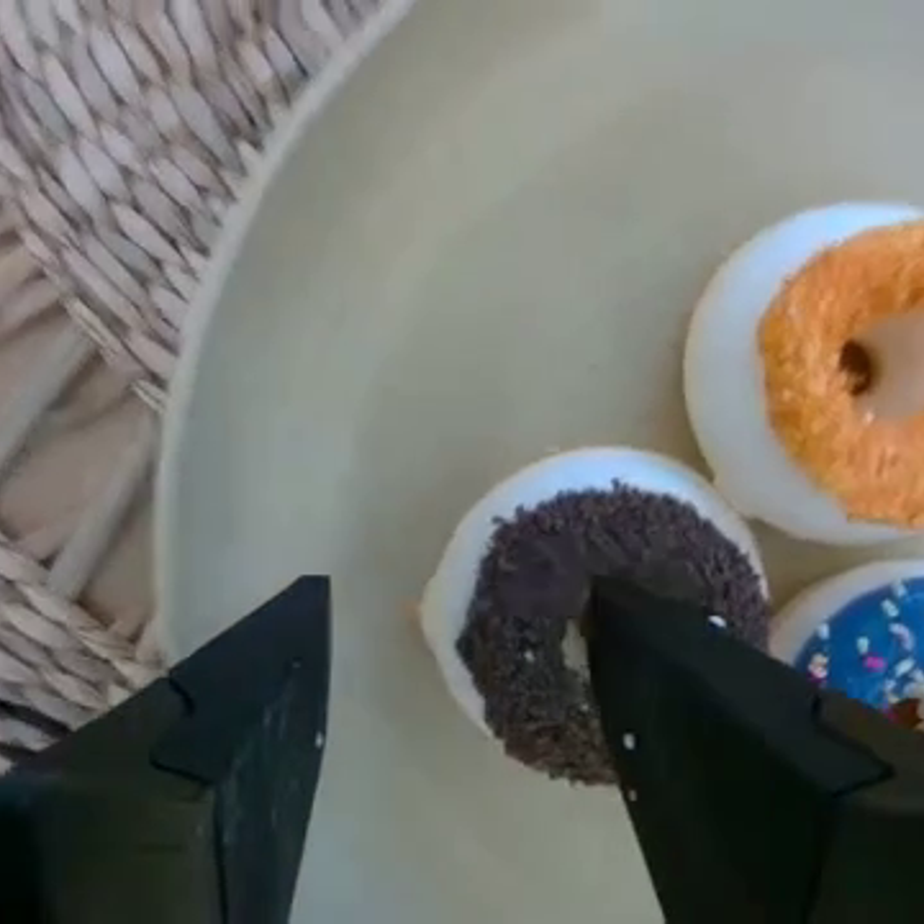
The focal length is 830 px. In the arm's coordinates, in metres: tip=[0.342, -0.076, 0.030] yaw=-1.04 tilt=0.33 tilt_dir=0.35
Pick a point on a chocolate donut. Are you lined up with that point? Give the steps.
Chocolate donut: pixel (530, 617)
Spot straight below the gripper: (437, 615)
Error right in the picture ≈ 0.010 m
Error up in the picture ≈ 0.001 m
Picture right, in the arm's axes = (cos(yaw), sin(yaw)) = (cos(-1.04), sin(-1.04)) = (0.506, -0.862)
Picture up, in the arm's axes = (-sin(yaw), cos(yaw)) = (0.862, 0.506)
Move = error right × picture right + error up × picture up = 0.010 × (0.506, -0.862) + 0.001 × (0.862, 0.506) = (0.006, -0.008) m
New position = tip + move = (0.342, -0.076) + (0.006, -0.008) = (0.348, -0.084) m
Length of the move = √(0.006² + (-0.008)²) = 0.010 m
Lined up (within 0.02 m)? 0.010 < 0.02, so yes
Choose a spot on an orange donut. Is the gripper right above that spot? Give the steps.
Orange donut: pixel (886, 365)
Spot straight below the gripper: (437, 615)
Error right in the picture ≈ 0.067 m
Error up in the picture ≈ 0.034 m
Picture right, in the arm's axes = (cos(yaw), sin(yaw)) = (cos(-1.04), sin(-1.04)) = (0.506, -0.862)
Picture up, in the arm's axes = (-sin(yaw), cos(yaw)) = (0.862, 0.506)
Move = error right × picture right + error up × picture up = 0.067 × (0.506, -0.862) + 0.034 × (0.862, 0.506) = (0.063, -0.041) m
New position = tip + move = (0.342, -0.076) + (0.063, -0.041) = (0.405, -0.117) m
Length of the move = √(0.063² + (-0.041)²) = 0.075 m
Lined up (within 0.02 m)? 0.075 ≥ 0.02, so no
